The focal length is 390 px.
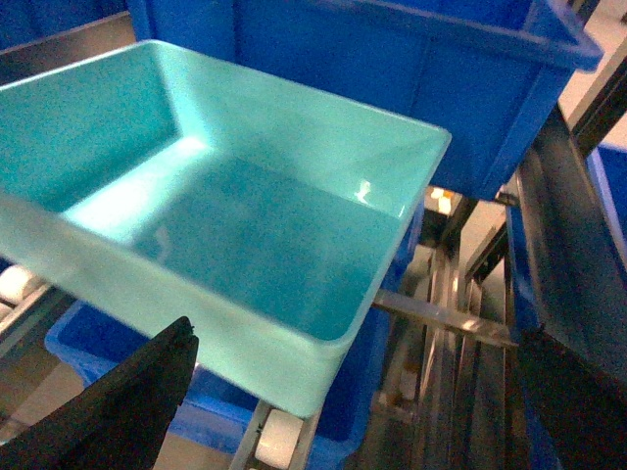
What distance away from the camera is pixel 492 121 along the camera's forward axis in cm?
39.2

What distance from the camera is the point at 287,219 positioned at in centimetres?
36.5

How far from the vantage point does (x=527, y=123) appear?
381 millimetres

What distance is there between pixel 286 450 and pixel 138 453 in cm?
18.4

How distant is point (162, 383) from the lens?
0.079 meters

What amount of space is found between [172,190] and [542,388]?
0.361 m

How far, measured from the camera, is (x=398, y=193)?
1.198 ft

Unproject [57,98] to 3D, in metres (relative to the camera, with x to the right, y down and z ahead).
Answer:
(-0.221, -0.121, 0.327)

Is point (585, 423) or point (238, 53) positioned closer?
point (585, 423)

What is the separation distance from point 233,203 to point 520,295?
1.023ft

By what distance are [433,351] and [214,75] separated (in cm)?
67.0

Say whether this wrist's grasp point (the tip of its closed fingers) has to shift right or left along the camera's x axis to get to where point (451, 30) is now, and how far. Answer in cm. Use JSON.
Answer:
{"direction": "right", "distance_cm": 10.5}

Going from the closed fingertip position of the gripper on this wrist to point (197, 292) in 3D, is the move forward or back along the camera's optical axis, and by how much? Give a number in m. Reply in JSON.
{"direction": "forward", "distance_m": 0.069}

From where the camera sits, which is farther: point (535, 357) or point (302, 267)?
point (302, 267)

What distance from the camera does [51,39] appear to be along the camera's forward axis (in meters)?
0.494

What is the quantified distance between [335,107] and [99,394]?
0.316 meters

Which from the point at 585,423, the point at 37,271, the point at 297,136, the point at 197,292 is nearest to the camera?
the point at 585,423

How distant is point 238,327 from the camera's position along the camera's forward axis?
0.574 feet

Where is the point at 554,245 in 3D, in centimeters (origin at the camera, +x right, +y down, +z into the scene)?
(23.5, 0.2, 39.5)

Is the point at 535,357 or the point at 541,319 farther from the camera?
the point at 541,319

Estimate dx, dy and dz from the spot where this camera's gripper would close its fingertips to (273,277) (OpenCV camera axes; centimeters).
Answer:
(-4.7, 0.5, 21.5)

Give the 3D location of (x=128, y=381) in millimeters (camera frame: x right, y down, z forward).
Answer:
(-37, 27, 75)

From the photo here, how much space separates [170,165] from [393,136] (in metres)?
0.229

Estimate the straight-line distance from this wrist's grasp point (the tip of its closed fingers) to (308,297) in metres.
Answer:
0.206

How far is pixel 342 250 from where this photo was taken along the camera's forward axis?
342 millimetres

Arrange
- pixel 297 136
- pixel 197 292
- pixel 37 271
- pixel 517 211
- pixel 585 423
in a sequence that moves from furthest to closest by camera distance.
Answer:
1. pixel 517 211
2. pixel 297 136
3. pixel 37 271
4. pixel 197 292
5. pixel 585 423

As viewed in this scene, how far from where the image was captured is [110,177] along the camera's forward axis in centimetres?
38.1
